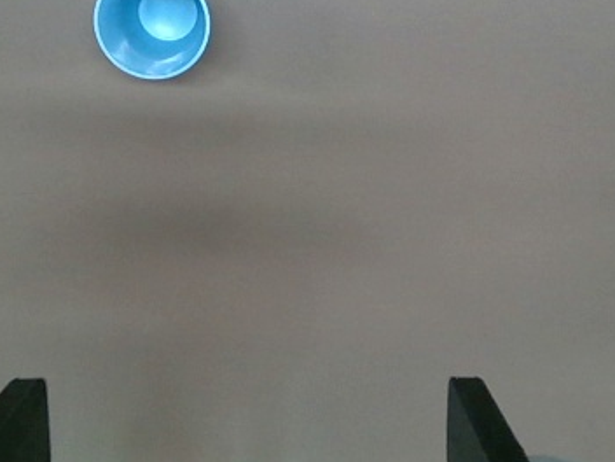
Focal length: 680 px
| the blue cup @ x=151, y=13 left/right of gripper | left |
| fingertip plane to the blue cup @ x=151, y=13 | 415 mm |
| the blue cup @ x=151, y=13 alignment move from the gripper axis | left 110 mm, up 128 mm |
